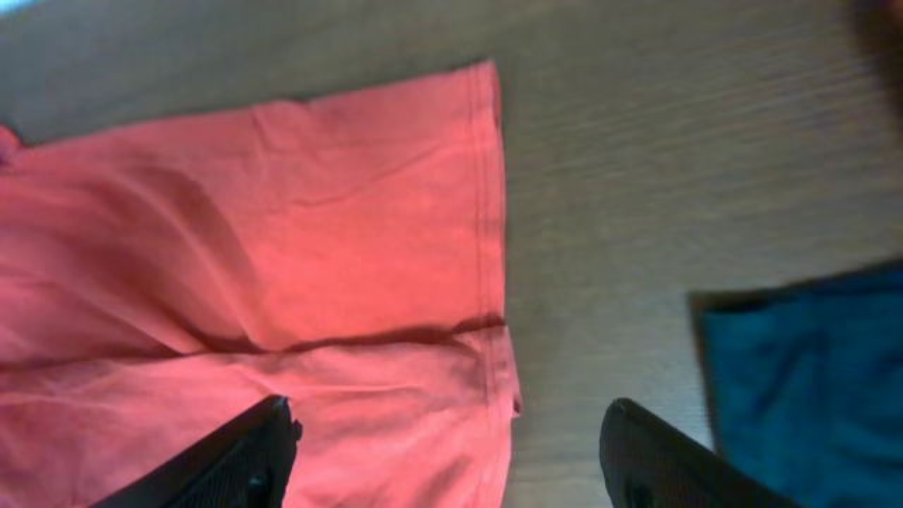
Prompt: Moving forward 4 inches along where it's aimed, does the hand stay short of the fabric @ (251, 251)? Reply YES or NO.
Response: YES

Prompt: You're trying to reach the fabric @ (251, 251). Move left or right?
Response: left

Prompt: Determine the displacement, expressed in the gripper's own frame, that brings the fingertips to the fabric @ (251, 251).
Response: left by 5.5 inches / down by 2.4 inches / forward by 8.7 inches

